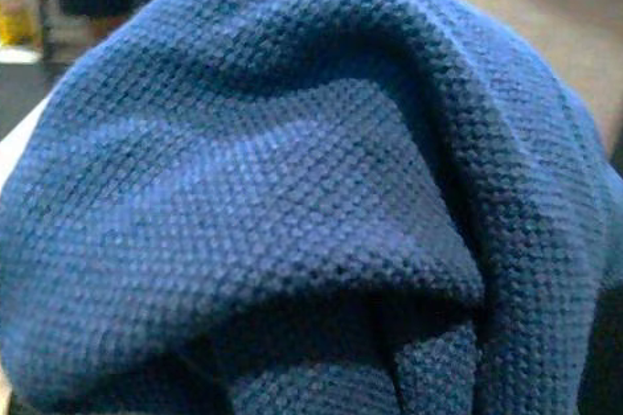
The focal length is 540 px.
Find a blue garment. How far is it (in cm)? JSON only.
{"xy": [312, 220], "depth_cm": 5.6}
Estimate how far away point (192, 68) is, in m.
0.062
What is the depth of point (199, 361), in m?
0.061
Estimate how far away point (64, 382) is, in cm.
5.8
